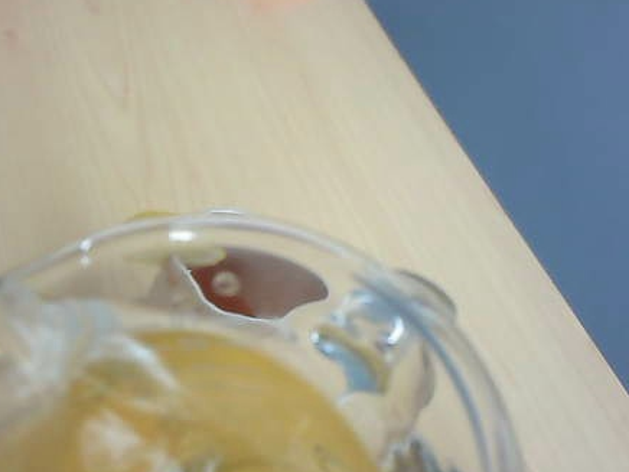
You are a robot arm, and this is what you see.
Operator: what depth is pixel x=59, y=62 at
In cm, please.
Robot: 47.9
Operator: what depth is pixel x=289, y=31 at
In cm, please.
Robot: 68.8
Operator: what depth is pixel x=550, y=169 at
In cm, please.
Robot: 178.8
Operator: what depth is pixel x=623, y=266 at
In cm, please.
Robot: 160.5
Operator: what depth is pixel x=302, y=195 at
In cm, please.
Robot: 52.3
Operator: what depth is pixel x=538, y=101 at
In cm, please.
Robot: 183.1
